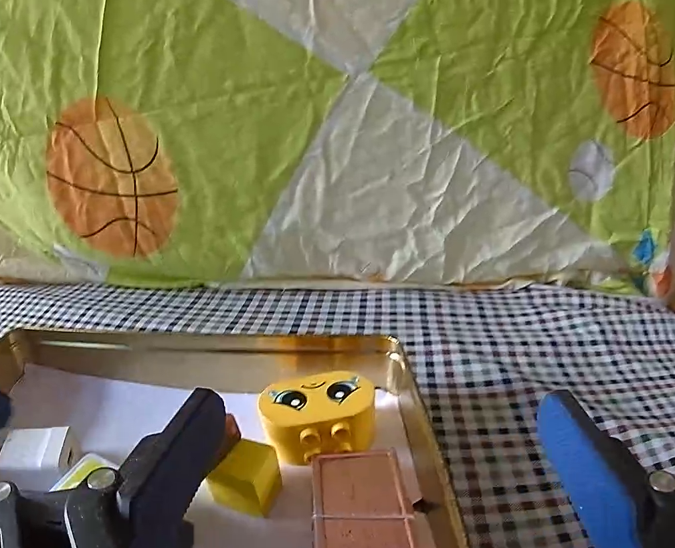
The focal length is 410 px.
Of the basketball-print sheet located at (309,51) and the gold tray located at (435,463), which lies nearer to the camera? The gold tray
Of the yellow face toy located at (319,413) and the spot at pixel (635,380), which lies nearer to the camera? The yellow face toy located at (319,413)
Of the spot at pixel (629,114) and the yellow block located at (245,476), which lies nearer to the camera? The yellow block located at (245,476)
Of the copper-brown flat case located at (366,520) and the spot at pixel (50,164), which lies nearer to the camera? The copper-brown flat case located at (366,520)
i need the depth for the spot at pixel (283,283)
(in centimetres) About 41.1 cm
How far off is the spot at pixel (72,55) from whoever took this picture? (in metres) About 0.298 m
